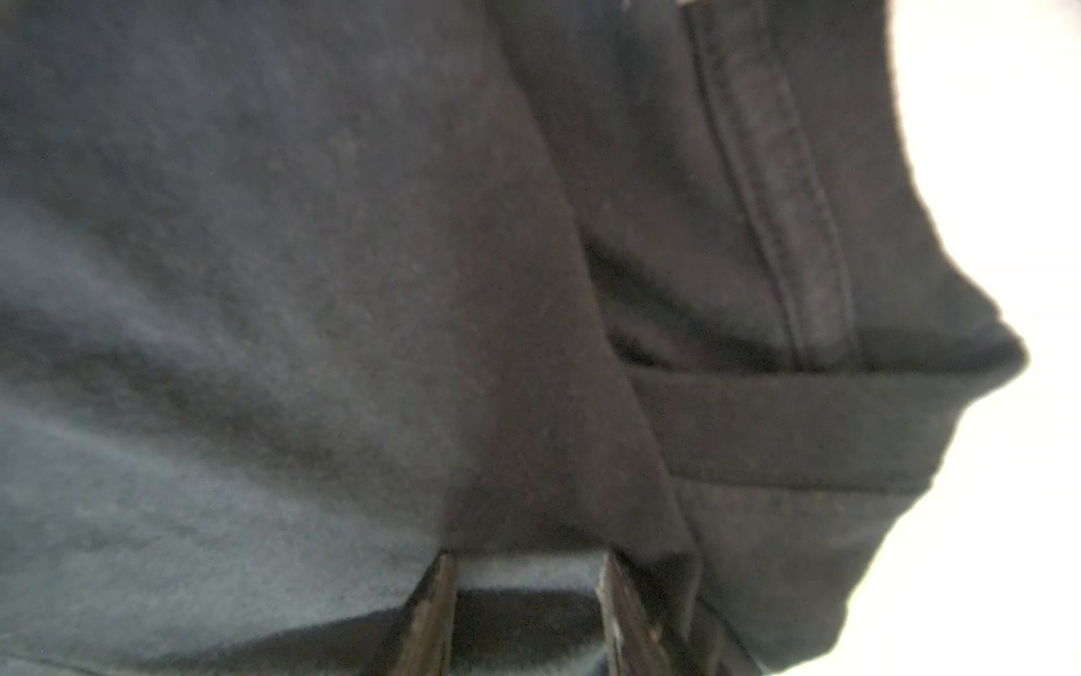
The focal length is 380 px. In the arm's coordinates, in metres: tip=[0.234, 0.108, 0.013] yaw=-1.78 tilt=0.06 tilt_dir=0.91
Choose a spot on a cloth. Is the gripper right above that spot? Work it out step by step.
Cloth: at (292, 293)
Spot straight below the gripper: (526, 573)
Error right in the picture ≈ -0.042 m
Error up in the picture ≈ 0.067 m
Picture right, in the arm's axes = (cos(yaw), sin(yaw)) = (cos(-1.78), sin(-1.78)) = (-0.208, -0.978)
Picture up, in the arm's axes = (-sin(yaw), cos(yaw)) = (0.978, -0.208)
Move = error right × picture right + error up × picture up = -0.042 × (-0.208, -0.978) + 0.067 × (0.978, -0.208) = (0.074, 0.027) m
Goal = tip + move = (0.234, 0.108) + (0.074, 0.027) = (0.308, 0.135) m
Distance to move = √(0.074² + 0.027²) = 0.079 m
Lined up (within 0.02 m)? 0.079 ≥ 0.02, so no
